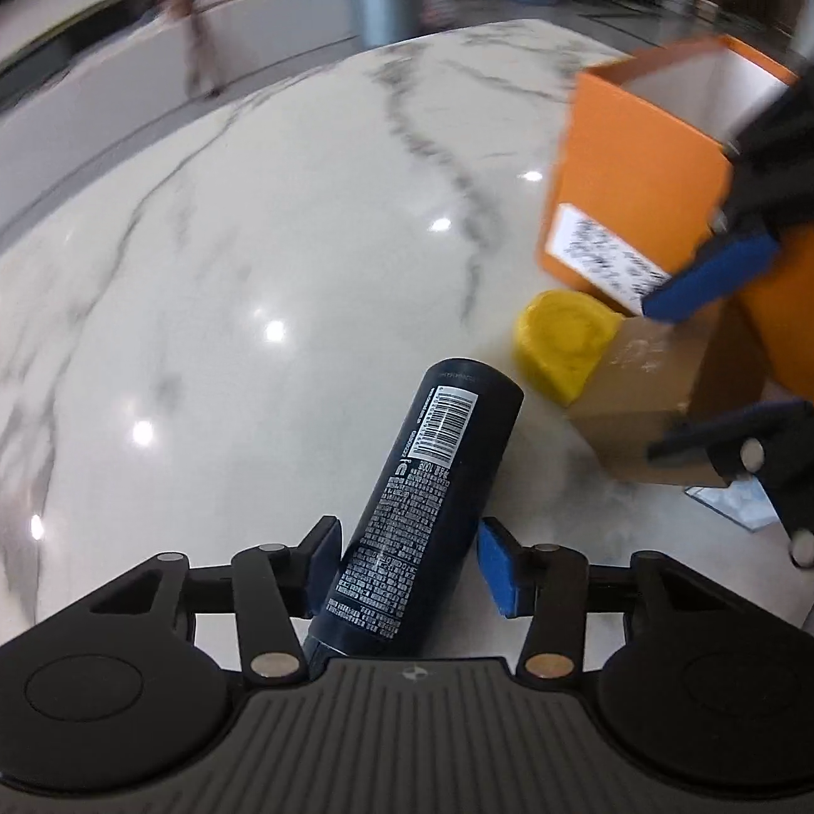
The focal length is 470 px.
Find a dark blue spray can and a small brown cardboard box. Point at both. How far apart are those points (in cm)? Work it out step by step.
Dark blue spray can: pixel (431, 476), depth ≈ 14.8 cm
Small brown cardboard box: pixel (644, 389), depth ≈ 14.5 cm
Gap across the image ≈ 7.8 cm
Depth gap = 14.8 - 14.5 = 0.3 cm
Total distance = √(gap across the image² + depth gap²) = √(7.8² + 0.3²) = 7.8 cm
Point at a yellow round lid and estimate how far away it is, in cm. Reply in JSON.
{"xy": [563, 351], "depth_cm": 19.4}
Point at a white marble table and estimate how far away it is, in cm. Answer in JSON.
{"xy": [225, 314], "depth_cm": 23.7}
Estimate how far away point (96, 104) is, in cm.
92.9
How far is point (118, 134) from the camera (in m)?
1.070
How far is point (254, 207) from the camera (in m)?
0.276
